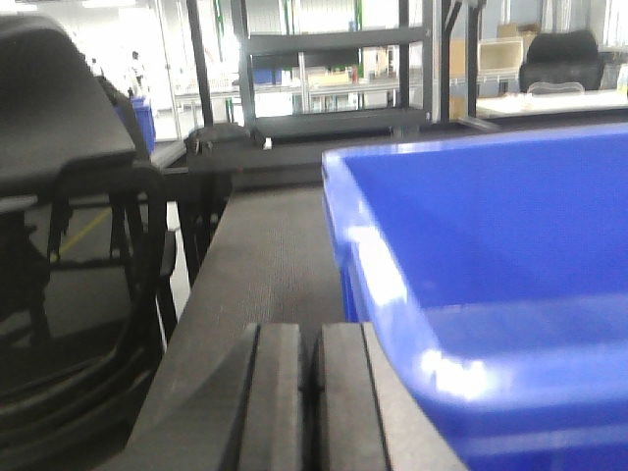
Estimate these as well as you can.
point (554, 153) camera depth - 16.7 inches
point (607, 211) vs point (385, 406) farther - point (607, 211)
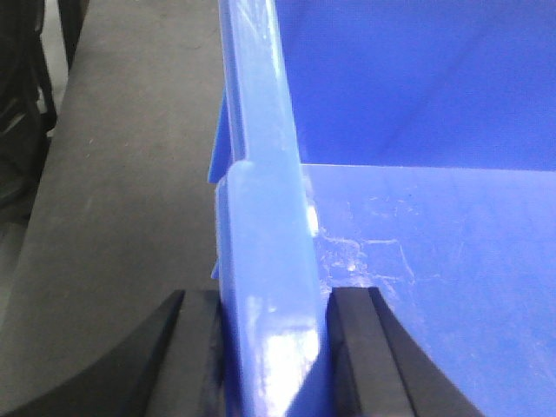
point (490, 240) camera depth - 13.0 inches
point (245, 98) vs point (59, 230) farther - point (59, 230)
